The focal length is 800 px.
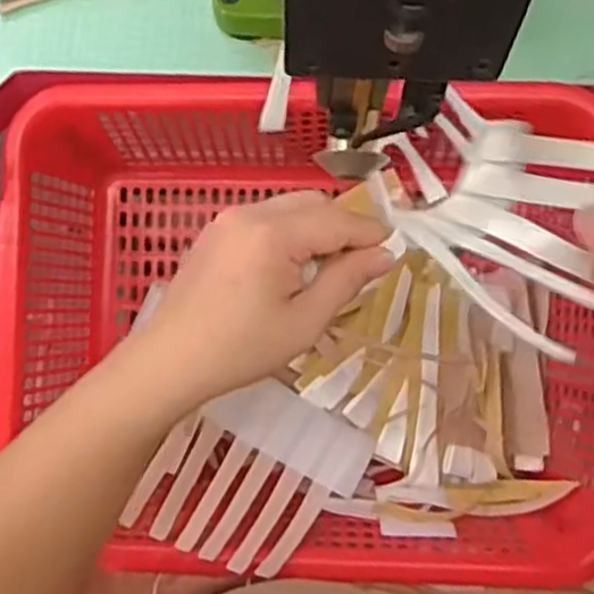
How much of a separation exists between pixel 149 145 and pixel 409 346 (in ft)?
1.94

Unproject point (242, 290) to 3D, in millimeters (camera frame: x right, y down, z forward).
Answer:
(-24, -3, 349)

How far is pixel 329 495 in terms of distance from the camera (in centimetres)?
58.0

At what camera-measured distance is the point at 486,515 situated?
23.56 inches

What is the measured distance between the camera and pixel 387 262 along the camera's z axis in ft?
1.23

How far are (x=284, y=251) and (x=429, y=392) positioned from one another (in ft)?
0.99

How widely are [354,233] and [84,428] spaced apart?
15.1 centimetres

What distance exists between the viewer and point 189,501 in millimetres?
567

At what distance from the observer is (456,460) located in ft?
2.01

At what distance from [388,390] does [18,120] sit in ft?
1.10

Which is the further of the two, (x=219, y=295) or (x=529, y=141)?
(x=529, y=141)

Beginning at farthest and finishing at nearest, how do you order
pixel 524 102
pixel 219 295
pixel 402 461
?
pixel 402 461 → pixel 524 102 → pixel 219 295

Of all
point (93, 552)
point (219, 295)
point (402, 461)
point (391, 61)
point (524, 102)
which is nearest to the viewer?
point (391, 61)

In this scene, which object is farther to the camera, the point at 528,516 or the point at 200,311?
the point at 528,516

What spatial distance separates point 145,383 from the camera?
1.177 feet

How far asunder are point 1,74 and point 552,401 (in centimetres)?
46.4

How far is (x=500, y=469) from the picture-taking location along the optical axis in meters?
0.62

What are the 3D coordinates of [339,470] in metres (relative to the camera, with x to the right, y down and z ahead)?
(0.030, 0.125, 0.591)

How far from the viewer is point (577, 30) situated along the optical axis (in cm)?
55.3

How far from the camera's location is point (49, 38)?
55.9cm

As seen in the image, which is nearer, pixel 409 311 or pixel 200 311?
pixel 200 311

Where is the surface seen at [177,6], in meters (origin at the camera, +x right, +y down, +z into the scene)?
(-0.085, -0.207, 0.560)

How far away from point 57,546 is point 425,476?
0.31 metres
